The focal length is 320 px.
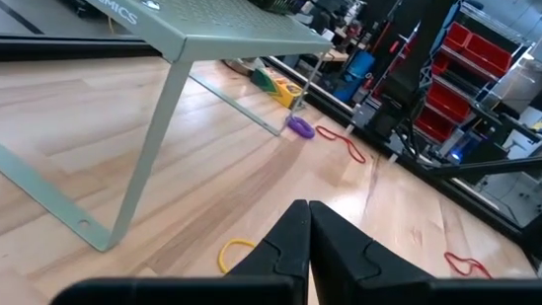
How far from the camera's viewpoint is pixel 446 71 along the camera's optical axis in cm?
359.6

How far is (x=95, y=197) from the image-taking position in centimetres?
23.6

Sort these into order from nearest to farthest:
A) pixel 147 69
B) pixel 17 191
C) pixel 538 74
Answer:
pixel 17 191
pixel 147 69
pixel 538 74

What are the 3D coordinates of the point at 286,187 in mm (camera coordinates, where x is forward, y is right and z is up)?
(376, 19, -41)

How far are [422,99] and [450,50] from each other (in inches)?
140.18

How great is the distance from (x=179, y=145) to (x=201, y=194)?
7.4 cm

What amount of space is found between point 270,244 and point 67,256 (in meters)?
0.176

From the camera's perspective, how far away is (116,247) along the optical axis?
0.212 m

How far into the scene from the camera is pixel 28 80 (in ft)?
1.015

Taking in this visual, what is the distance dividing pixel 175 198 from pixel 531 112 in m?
4.177

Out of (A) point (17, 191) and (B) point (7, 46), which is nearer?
(A) point (17, 191)

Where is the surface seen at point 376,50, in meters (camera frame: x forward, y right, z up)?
(3.936, 1.304, 1.253)

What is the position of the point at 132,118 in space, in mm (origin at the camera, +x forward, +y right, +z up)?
(340, -145, 35)

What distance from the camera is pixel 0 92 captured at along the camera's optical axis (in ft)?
0.918

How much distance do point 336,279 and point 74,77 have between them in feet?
1.244

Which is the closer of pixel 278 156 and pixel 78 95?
pixel 78 95

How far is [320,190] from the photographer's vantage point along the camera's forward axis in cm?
40.9

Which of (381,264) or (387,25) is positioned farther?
(387,25)

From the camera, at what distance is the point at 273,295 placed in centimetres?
3.4

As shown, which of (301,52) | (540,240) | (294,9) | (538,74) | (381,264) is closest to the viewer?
(381,264)

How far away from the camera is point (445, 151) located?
3.652 m

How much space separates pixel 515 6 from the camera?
3716 mm

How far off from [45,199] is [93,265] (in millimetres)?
60
